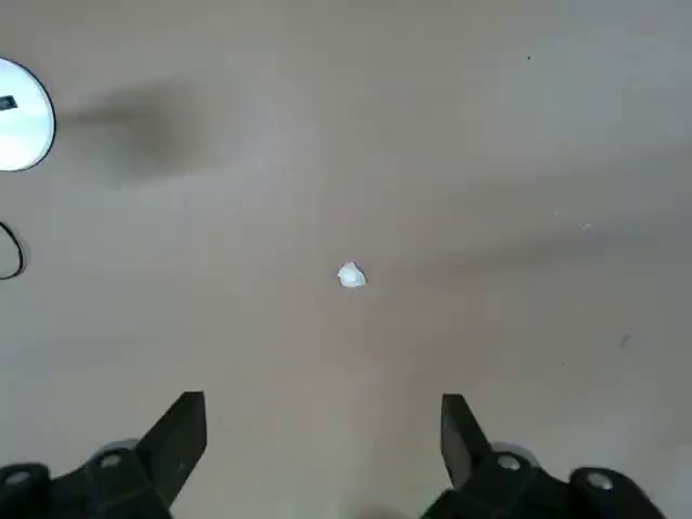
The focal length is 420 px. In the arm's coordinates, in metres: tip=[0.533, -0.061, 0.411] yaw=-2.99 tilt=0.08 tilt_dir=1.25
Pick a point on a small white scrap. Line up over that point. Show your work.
Small white scrap: at (351, 278)
Going straight down, the gripper lands at: (358, 241)
Gap right in the picture: about -0.009 m
Gap up in the picture: about -0.050 m
Picture right, in the arm's axes = (cos(yaw), sin(yaw)) = (cos(-2.99), sin(-2.99)) = (-0.989, -0.151)
Picture up, in the arm's axes = (-sin(yaw), cos(yaw)) = (0.151, -0.989)
Move = gap right * picture right + gap up * picture up = -0.009 * (-0.989, -0.151) + (-0.050) * (0.151, -0.989) = (0.001, 0.051) m
Target = tip + move = (0.533, -0.061) + (0.001, 0.051) = (0.534, -0.010) m
Length of the move = sqrt(0.001^2 + 0.051^2) = 0.051 m
Already lined up (within 0.02 m)? 0.051 >= 0.02, so no
